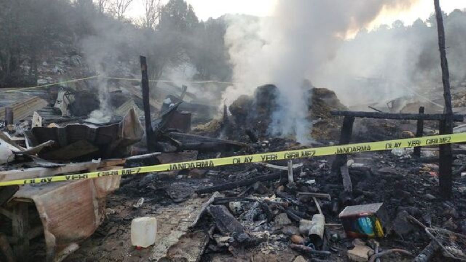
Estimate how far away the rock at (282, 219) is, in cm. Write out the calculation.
Endpoints: (274, 221), (291, 221)
True span ≈ 25.9 cm
Span in pixels = 291 - 274 = 17 px
Focal length ≈ 300 px
Depth = focal length · true span / span in pixels = 300 · 25.9 / 17 = 457.1 cm
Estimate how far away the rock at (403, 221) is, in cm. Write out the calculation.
Endpoints: (403, 210), (403, 235)
True span ≈ 33.7 cm
Span in pixels = 235 - 210 = 25 px
Depth = focal length · true span / span in pixels = 300 · 33.7 / 25 = 404.4 cm
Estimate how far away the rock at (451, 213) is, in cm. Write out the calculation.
Endpoints: (441, 213), (459, 216)
True span ≈ 25.2 cm
Span in pixels = √((459 - 441)² + (216 - 213)²) = 18 px
Depth = focal length · true span / span in pixels = 300 · 25.2 / 18 = 420.0 cm
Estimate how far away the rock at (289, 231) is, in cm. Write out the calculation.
Endpoints: (280, 230), (298, 229)
True span ≈ 25.2 cm
Span in pixels = √((298 - 280)² + (230 - 229)²) = 18 px
Depth = focal length · true span / span in pixels = 300 · 25.2 / 18 = 420.0 cm
